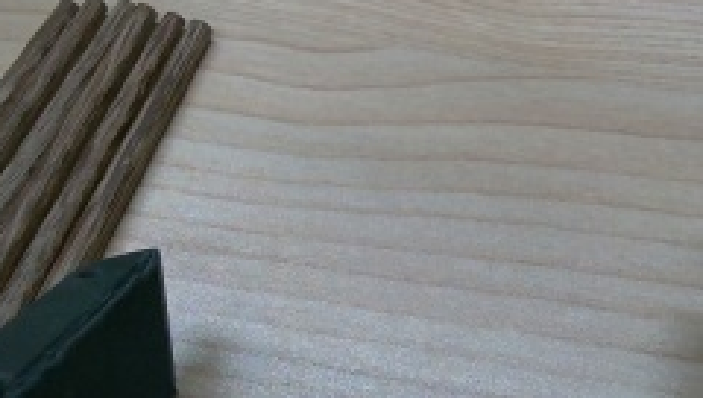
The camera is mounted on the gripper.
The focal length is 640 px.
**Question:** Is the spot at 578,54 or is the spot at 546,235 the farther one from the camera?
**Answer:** the spot at 578,54

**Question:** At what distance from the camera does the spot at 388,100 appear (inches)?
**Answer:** 5.0 inches

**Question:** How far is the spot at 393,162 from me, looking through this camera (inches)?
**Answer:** 4.7 inches

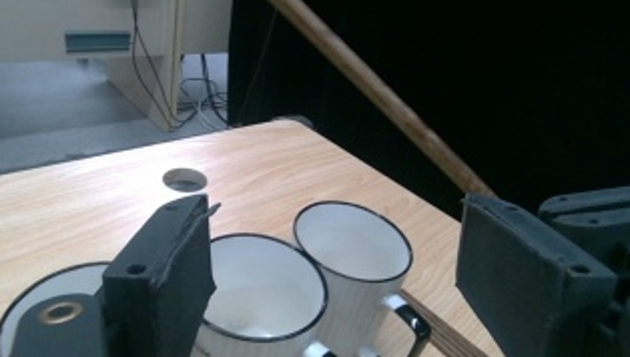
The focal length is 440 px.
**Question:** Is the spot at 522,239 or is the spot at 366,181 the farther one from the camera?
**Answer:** the spot at 366,181

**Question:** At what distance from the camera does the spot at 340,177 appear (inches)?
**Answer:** 22.8 inches

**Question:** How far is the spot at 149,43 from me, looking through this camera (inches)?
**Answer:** 61.0 inches

